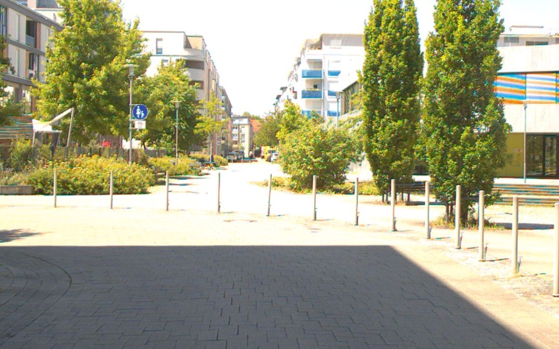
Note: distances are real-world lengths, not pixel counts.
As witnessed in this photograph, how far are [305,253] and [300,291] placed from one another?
381 cm

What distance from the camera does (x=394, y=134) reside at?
86.4 ft

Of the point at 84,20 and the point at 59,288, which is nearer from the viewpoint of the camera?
the point at 59,288

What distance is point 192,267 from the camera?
36.8 ft

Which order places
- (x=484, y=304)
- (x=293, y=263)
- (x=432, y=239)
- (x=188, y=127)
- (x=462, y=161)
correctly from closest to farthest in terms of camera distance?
(x=484, y=304) < (x=293, y=263) < (x=432, y=239) < (x=462, y=161) < (x=188, y=127)

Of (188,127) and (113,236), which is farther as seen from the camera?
(188,127)

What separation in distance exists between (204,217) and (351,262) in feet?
28.6

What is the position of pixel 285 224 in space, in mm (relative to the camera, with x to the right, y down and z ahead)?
(128, 1023, 18132)

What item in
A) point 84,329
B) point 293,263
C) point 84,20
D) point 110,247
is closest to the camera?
point 84,329

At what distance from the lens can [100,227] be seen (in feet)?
57.8

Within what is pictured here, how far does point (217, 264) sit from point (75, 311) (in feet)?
11.1

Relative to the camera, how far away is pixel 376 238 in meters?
15.4

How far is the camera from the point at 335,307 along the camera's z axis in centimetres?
826

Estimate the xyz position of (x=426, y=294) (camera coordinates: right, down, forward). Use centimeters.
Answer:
(161, 125, 921)

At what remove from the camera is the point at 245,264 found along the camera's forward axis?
11.6 metres

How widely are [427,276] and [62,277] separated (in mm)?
4553

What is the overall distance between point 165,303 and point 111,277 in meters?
2.31

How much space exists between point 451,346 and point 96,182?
2433 cm

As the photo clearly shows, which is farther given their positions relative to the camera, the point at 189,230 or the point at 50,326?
the point at 189,230

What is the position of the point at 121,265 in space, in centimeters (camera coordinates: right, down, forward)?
(-216, 119, 1180)

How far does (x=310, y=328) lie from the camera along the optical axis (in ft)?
24.0

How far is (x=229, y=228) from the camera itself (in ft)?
56.8

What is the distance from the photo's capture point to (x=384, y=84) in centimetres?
2592
